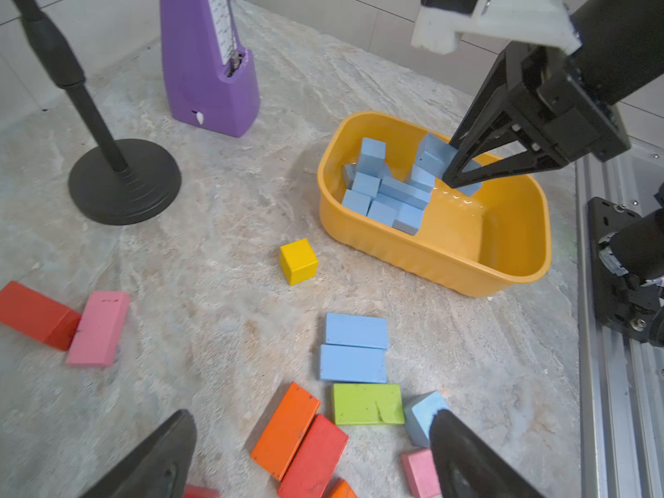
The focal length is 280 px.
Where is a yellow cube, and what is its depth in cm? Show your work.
Pixel: (298, 261)
Opposite edges: (291, 243), (306, 279)
Apparent size = √((306 - 291)² + (279 - 243)²) = 39 px
Real size ≈ 3.7 cm
Distance from the camera = focal length × real size / apparent size = 280 × 3.7 / 39 = 26.6 cm
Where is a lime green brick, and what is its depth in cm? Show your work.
Pixel: (366, 402)
Opposite edges: (333, 404), (401, 403)
Apparent size = √((401 - 333)² + (404 - 403)²) = 68 px
Real size ≈ 5.8 cm
Distance from the camera = focal length × real size / apparent size = 280 × 5.8 / 68 = 23.9 cm
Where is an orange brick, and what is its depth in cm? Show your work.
Pixel: (284, 430)
Opposite edges: (269, 421), (302, 440)
Apparent size = √((302 - 269)² + (440 - 421)²) = 38 px
Real size ≈ 2.8 cm
Distance from the camera = focal length × real size / apparent size = 280 × 2.8 / 38 = 20.6 cm
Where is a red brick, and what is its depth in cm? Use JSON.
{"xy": [315, 457], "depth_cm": 20.8}
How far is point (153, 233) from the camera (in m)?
0.292
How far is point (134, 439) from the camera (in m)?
0.211
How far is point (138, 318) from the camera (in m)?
0.251
